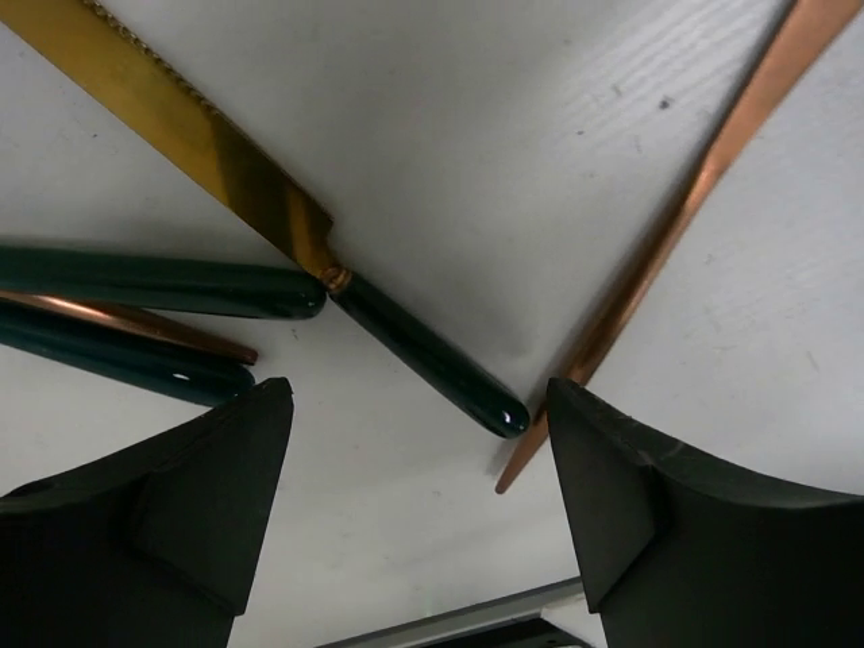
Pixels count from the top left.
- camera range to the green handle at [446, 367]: 0.15 m
